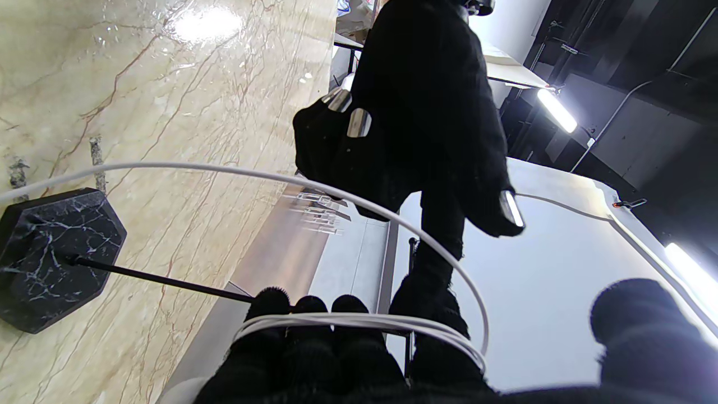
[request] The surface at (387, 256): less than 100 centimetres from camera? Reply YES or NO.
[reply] YES.
